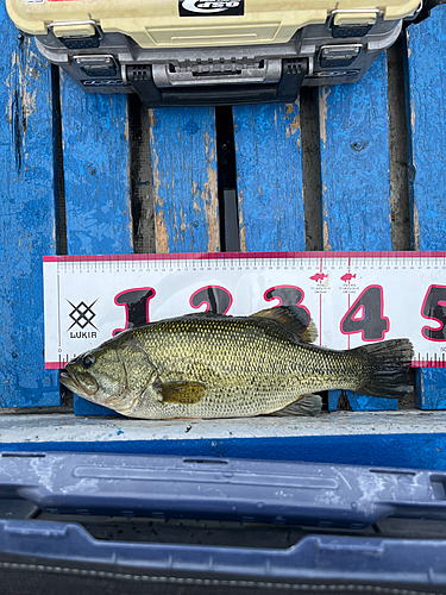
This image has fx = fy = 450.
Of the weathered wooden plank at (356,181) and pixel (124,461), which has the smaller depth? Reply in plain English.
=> Pixel (124,461) is closer to the camera.
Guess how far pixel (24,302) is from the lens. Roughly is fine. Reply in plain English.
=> 60 cm from the camera.
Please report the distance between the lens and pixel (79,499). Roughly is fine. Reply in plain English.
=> Estimated at 42 cm.
